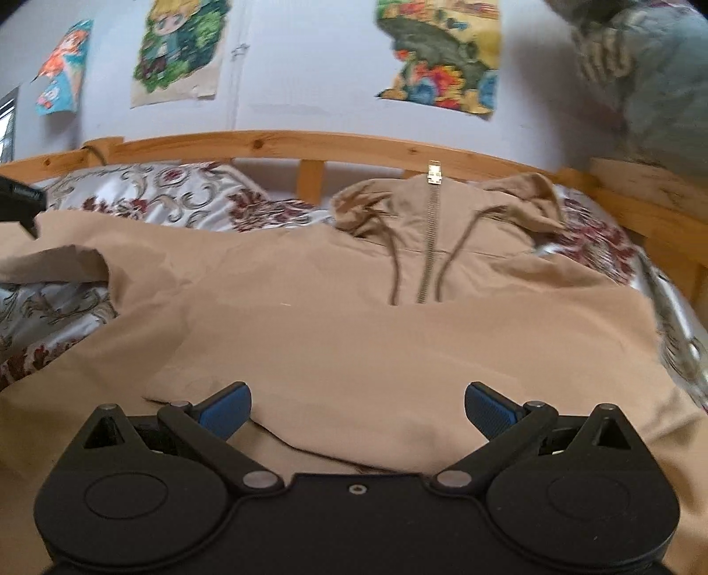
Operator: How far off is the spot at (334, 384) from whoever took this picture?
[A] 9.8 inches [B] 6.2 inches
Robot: A
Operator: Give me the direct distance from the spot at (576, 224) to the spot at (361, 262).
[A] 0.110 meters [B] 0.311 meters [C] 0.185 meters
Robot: B
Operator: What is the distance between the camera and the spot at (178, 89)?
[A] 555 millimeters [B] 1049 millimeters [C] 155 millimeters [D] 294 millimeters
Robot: A
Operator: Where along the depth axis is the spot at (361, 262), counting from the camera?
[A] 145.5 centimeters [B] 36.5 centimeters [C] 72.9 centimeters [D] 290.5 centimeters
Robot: B
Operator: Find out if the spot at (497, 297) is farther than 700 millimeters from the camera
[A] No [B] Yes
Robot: A
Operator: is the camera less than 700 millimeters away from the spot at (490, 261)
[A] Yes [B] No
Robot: A
